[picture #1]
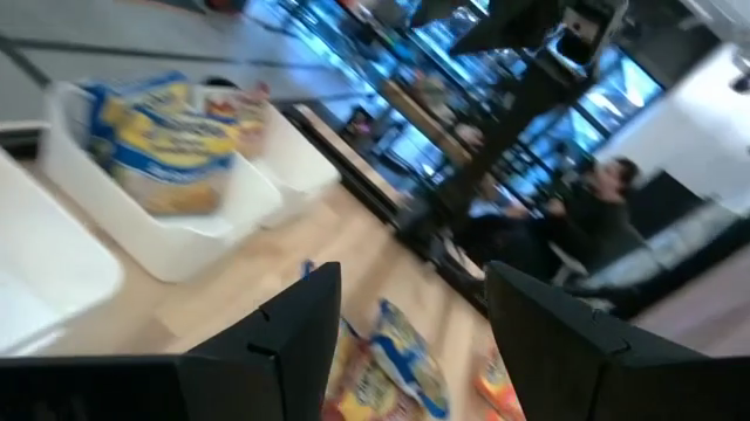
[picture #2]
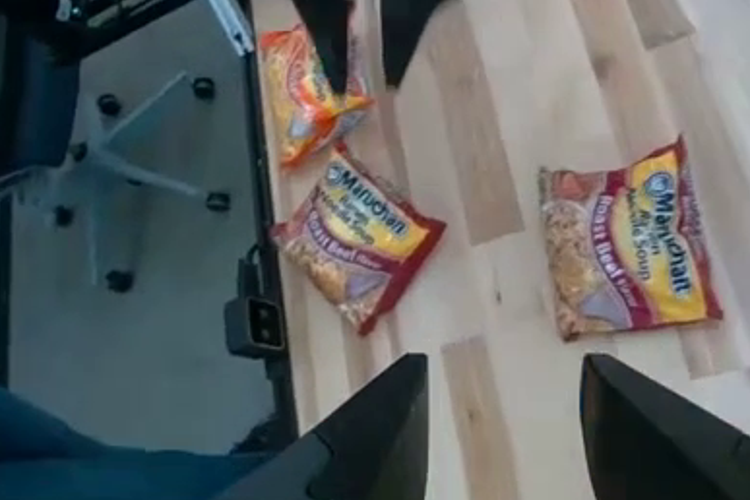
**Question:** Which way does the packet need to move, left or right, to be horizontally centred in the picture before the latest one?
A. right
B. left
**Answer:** A.

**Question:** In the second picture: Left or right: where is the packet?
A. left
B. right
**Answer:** B.

